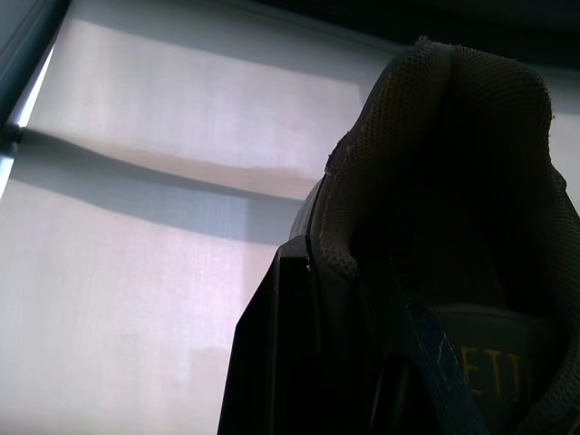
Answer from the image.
far object the surface at x=319, y=274 vs the surface at x=476, y=291 - the surface at x=476, y=291
Euclidean distance the surface at x=476, y=291 to the surface at x=434, y=253 - 1.7 cm
sensor-to-surface at x=493, y=69 distance - 7.9 cm
the surface at x=484, y=356 → the surface at x=319, y=274 length - 4.8 cm
farther one between the surface at x=445, y=341 and the surface at x=484, y=356 - the surface at x=484, y=356
the surface at x=349, y=235 depth - 8.3 cm
the surface at x=349, y=235 → the surface at x=493, y=69 length - 4.9 cm
